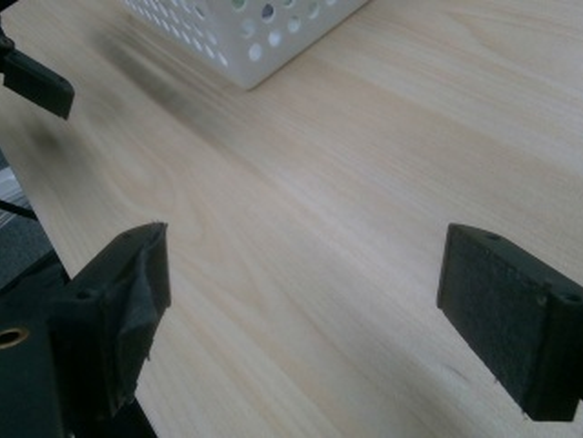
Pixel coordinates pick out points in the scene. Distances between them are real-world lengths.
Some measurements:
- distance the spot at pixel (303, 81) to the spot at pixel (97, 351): 206 mm
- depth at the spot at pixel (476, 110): 195 mm
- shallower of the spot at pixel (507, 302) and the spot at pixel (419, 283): the spot at pixel (507, 302)
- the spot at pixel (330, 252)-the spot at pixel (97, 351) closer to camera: the spot at pixel (97, 351)
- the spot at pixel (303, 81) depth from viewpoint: 237 mm
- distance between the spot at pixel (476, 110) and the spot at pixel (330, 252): 100 mm
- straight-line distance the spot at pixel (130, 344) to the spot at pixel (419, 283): 116 mm
